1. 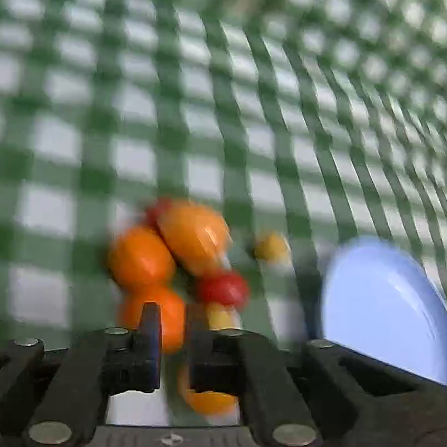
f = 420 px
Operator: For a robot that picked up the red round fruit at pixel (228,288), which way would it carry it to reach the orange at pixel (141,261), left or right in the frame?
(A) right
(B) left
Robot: B
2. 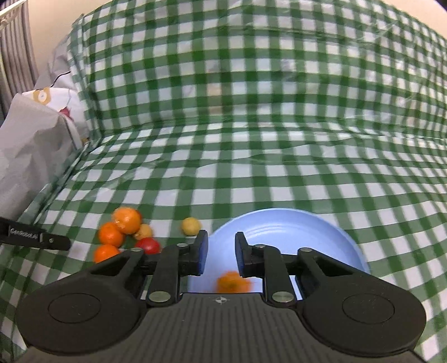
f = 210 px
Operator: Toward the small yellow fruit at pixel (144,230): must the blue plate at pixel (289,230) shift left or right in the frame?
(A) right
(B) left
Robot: B
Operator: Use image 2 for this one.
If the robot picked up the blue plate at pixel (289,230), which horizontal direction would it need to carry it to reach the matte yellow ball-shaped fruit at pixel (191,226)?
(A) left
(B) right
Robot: A
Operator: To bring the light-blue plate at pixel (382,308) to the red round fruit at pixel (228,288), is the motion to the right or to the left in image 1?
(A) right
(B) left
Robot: B
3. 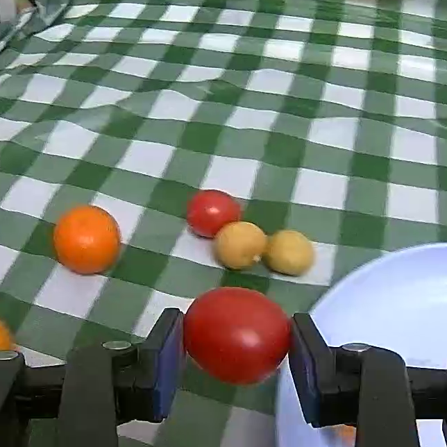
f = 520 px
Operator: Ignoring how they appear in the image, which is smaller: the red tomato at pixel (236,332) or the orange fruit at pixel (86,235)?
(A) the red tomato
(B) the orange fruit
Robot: A
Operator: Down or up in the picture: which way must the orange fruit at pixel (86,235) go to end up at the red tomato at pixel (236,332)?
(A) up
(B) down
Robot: B
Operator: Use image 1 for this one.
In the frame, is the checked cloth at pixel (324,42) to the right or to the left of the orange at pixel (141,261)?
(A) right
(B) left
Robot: A
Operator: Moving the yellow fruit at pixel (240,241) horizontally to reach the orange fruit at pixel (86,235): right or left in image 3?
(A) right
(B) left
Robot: B
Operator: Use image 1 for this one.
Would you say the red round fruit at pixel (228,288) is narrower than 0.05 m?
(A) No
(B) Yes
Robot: B
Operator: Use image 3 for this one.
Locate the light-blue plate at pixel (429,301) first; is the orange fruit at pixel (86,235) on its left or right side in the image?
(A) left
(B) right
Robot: A
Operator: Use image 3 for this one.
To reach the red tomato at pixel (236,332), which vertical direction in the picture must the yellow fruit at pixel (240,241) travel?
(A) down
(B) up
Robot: A
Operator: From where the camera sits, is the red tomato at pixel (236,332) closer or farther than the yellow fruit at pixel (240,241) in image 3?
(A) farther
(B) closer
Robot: B
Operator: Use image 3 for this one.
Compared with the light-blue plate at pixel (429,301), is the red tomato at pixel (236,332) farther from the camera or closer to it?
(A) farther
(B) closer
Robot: B
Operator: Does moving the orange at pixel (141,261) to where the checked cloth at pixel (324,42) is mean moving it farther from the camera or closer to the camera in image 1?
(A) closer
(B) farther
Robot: B
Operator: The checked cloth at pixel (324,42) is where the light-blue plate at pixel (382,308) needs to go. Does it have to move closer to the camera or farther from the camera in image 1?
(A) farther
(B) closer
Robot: A
